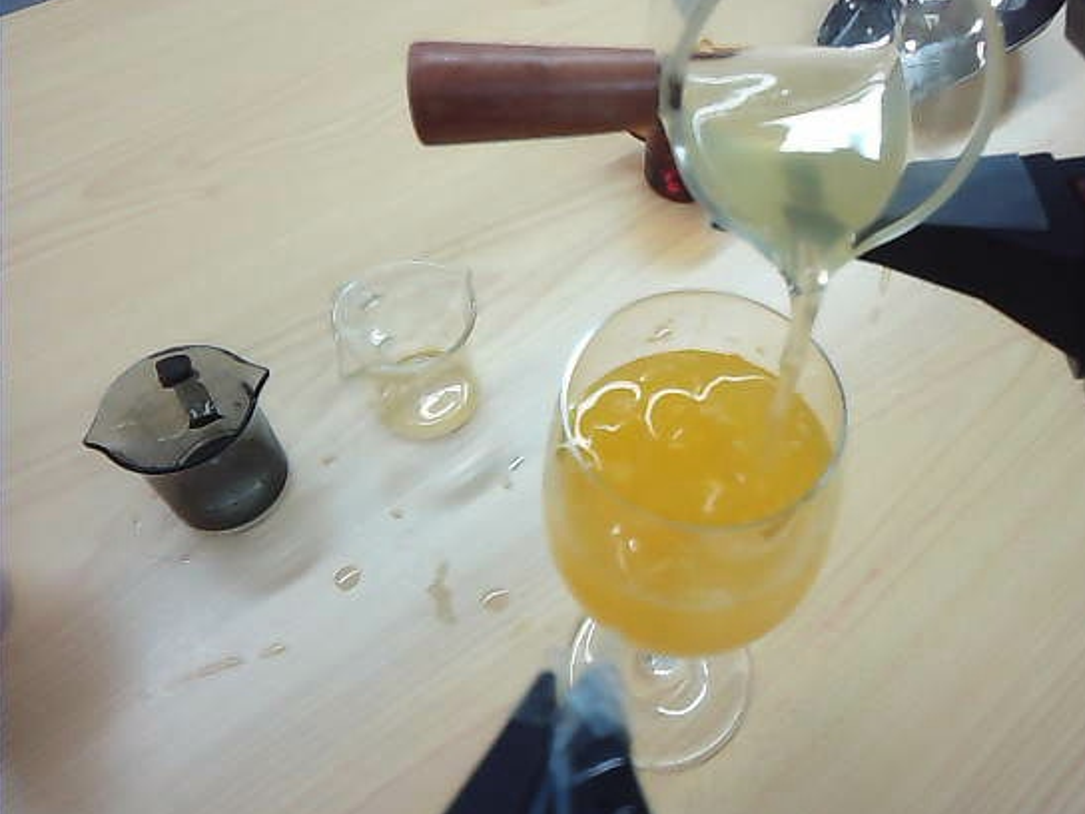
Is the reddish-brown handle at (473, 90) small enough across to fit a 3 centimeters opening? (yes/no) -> Yes
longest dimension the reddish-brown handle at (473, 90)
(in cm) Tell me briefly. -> close to 4.4 centimeters
